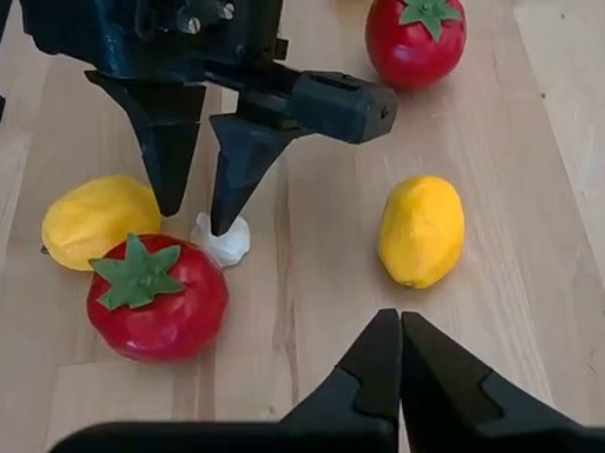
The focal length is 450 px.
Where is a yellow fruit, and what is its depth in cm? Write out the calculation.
Position in the image: (421, 223)
Opposite edges: (421, 177), (421, 287)
Span in pixels = 287 - 177 = 110 px
Real span ~ 6.1 cm
Distance = focal length * real span / span in pixels = 450 * 6.1 / 110 = 25.0 cm
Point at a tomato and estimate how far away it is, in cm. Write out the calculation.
Position in the image: (158, 290)
Opposite edges: (150, 361), (165, 234)
Span in pixels = sqrt((165 - 150)**2 + (361 - 234)**2) = 128 px
Real span ~ 6.3 cm
Distance = focal length * real span / span in pixels = 450 * 6.3 / 128 = 22.1 cm
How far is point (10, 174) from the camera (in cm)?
31.5
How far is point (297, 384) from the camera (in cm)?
25.2
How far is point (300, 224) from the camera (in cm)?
29.1
